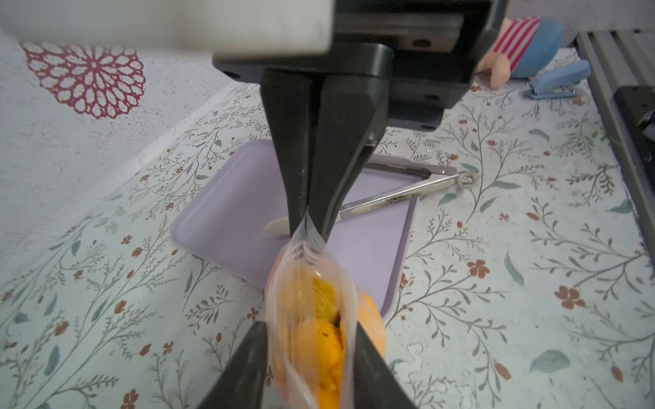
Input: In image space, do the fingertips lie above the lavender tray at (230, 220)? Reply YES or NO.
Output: NO
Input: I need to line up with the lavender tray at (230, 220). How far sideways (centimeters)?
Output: 11.2 to the left
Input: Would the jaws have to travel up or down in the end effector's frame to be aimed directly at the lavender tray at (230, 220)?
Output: down
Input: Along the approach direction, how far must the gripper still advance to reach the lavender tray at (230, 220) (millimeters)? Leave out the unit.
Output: 211
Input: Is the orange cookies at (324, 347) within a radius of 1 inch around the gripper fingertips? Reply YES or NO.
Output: YES
